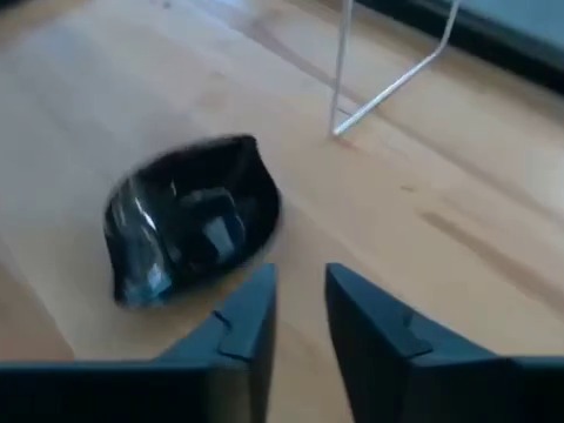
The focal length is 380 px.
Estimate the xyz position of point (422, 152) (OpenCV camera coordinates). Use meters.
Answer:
(0.087, -0.037, 0.238)

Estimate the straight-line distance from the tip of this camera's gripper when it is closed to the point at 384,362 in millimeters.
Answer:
46

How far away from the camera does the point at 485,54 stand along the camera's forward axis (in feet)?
0.905

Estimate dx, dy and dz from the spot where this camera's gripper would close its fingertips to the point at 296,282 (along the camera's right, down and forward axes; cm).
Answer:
(0.0, 1.8, 8.5)

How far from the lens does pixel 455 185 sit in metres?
0.224

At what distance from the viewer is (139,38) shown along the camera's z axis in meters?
0.312

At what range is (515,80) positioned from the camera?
0.269m

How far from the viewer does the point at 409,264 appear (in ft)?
0.651

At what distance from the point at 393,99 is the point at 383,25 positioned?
8.7cm

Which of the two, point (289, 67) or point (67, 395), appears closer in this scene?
point (67, 395)

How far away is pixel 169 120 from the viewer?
26.0 centimetres

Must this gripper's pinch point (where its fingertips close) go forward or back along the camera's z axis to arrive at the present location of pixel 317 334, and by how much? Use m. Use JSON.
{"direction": "forward", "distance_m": 0.072}

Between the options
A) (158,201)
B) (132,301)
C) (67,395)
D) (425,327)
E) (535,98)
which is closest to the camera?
(67,395)

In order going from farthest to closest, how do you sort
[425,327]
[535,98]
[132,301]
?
[535,98]
[132,301]
[425,327]

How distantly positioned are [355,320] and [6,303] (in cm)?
19.7

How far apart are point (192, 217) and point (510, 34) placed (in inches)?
9.81

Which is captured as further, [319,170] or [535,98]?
[535,98]

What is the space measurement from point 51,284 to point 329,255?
0.149m

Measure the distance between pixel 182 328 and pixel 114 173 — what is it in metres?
0.113

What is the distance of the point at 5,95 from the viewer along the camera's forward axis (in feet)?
0.918

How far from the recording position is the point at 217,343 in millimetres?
61

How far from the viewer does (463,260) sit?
7.82 inches

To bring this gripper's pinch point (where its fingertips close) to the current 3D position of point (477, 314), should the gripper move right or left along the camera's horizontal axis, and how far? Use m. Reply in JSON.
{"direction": "right", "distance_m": 0.086}

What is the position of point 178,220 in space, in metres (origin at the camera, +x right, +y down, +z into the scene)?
(-0.052, 0.004, 0.190)

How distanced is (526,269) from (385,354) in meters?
0.168

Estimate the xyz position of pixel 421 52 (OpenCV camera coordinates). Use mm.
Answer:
(105, -120, 289)

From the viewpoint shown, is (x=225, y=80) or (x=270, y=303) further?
(x=225, y=80)
